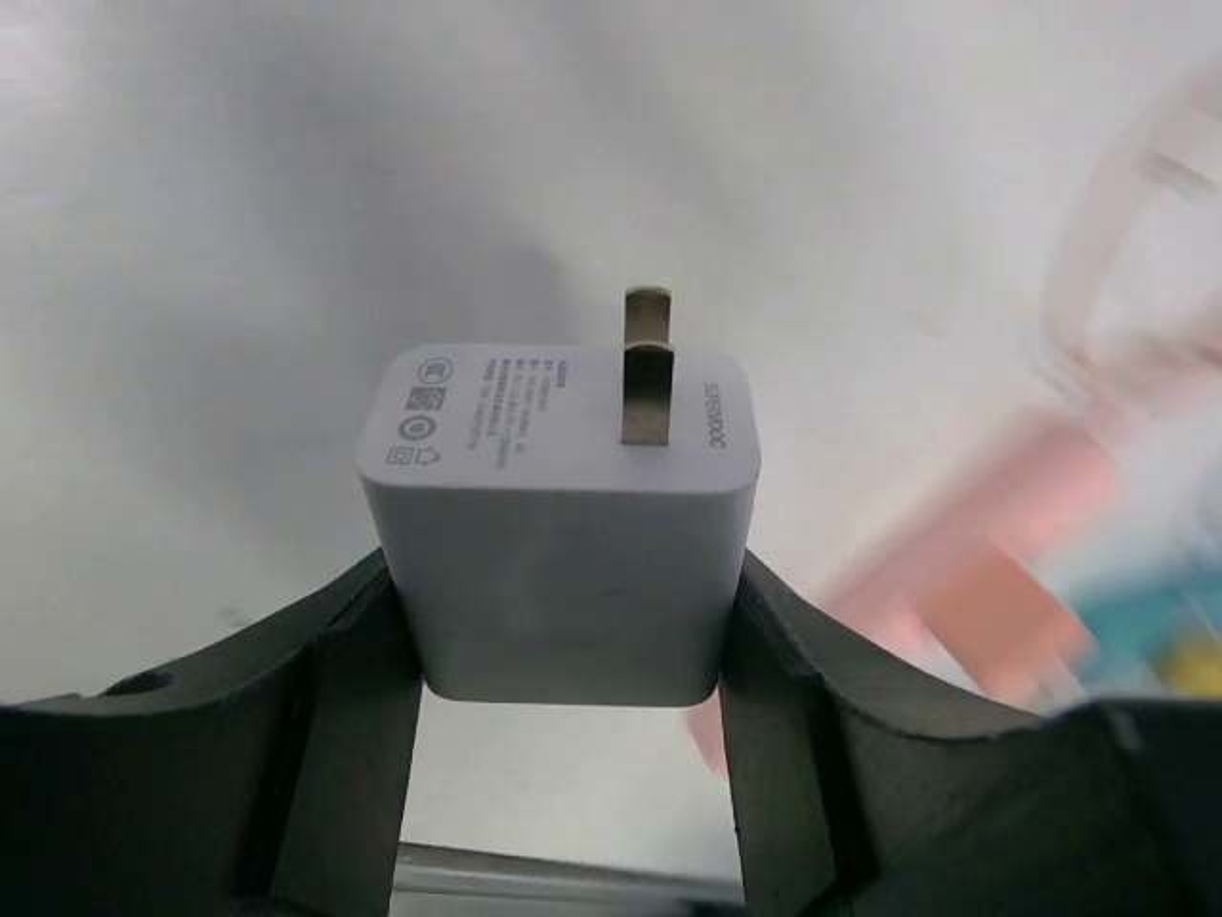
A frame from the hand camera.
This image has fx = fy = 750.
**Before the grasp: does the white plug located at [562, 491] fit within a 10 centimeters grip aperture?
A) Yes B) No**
A

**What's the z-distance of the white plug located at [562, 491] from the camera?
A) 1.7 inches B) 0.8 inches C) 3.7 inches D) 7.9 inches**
C

